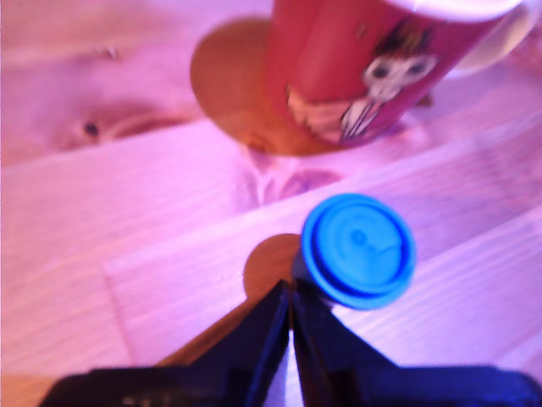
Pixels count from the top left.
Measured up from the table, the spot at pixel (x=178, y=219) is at 0 centimetres.
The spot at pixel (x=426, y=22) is 8 centimetres above the table.
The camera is 15 centimetres above the table.
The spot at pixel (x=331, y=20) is 7 centimetres above the table.
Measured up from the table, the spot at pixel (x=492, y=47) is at 4 centimetres.
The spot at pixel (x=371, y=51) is 6 centimetres above the table.
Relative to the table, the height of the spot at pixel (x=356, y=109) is 3 centimetres.
